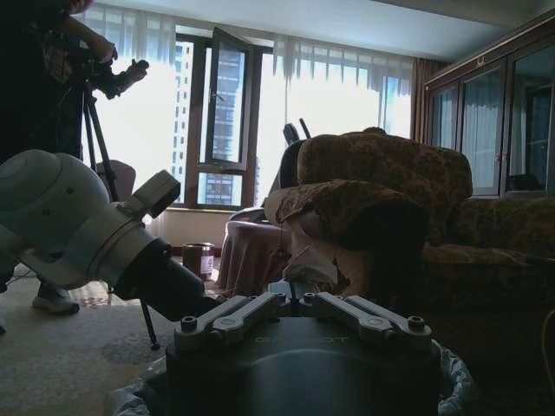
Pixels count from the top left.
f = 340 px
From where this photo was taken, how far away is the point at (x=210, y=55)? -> The depth of the point at (x=210, y=55) is 137.9 inches.
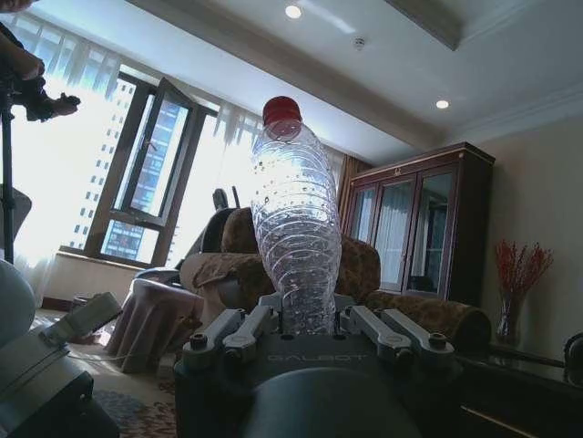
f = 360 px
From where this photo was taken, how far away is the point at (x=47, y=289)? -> The depth of the point at (x=47, y=289) is 118.2 inches.
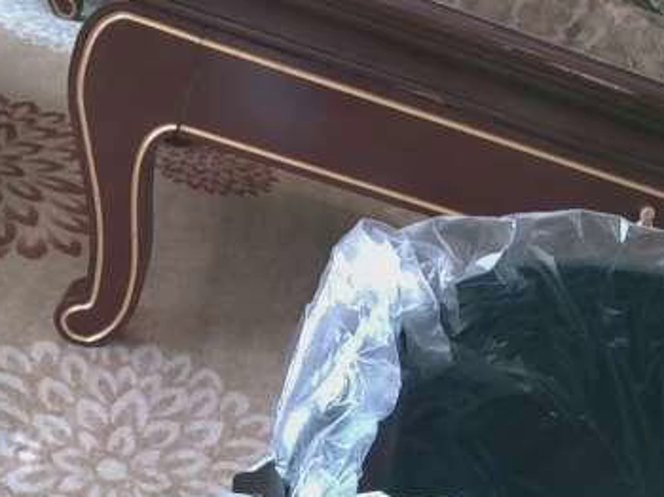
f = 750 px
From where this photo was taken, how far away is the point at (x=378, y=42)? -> The depth of the point at (x=378, y=42) is 28.5 inches.
